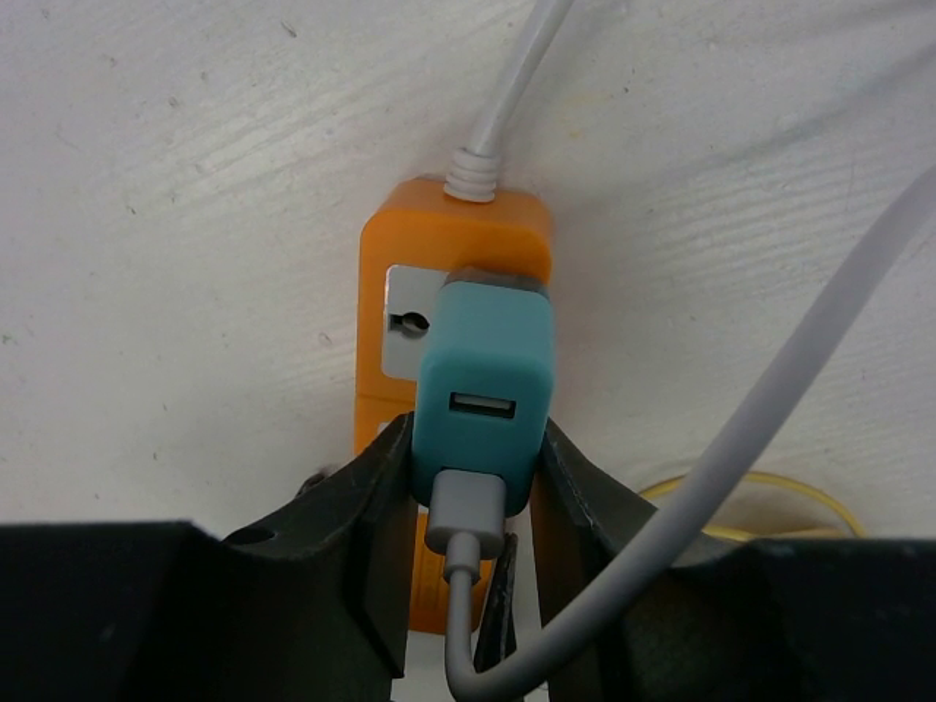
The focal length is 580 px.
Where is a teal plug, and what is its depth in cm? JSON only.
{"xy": [486, 380], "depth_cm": 11.7}
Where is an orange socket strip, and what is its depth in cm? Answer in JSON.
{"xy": [424, 227], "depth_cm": 13.9}
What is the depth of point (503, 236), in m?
0.14
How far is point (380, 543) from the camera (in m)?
0.09
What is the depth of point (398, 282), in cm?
14.7
